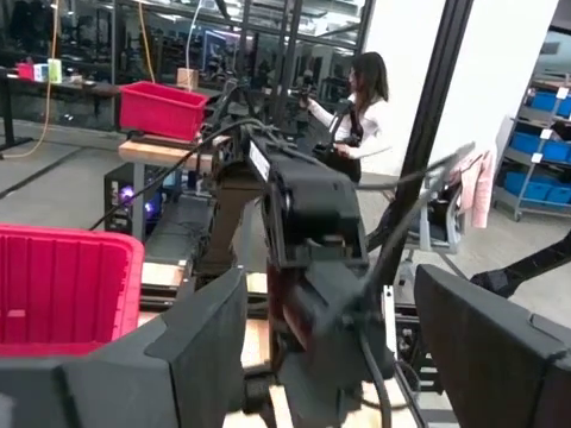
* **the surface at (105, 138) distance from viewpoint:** 4.66 m
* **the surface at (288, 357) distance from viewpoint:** 0.35 m
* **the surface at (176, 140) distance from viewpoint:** 2.21 m
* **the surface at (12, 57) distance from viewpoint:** 4.33 m
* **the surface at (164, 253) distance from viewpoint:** 2.26 m
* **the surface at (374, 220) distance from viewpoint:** 4.03 m
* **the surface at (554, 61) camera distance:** 4.82 m
